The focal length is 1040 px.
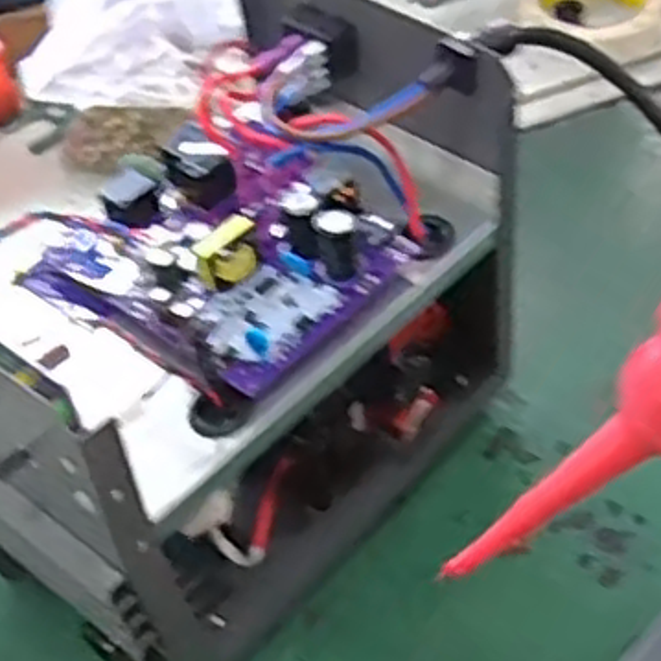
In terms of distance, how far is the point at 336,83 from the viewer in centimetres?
50.2

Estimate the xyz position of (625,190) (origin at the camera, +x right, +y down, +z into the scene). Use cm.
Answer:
(19.8, -9.3, 69.0)

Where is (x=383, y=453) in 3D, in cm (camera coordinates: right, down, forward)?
(2.8, 6.4, 53.4)

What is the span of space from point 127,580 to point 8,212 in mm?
397

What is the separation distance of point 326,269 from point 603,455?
0.207 m

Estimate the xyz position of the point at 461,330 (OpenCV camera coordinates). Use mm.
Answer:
(69, 1, 543)

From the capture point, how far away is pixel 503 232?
1.538 ft

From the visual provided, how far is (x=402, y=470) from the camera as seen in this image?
535 mm

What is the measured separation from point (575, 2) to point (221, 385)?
520 millimetres

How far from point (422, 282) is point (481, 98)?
80mm

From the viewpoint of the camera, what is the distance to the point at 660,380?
22.0 centimetres

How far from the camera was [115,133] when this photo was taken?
28.12 inches

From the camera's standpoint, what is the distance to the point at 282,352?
40.5 cm

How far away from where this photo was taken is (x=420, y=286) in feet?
1.450

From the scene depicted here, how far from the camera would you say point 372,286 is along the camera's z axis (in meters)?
0.423

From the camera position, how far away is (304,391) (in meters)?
0.411
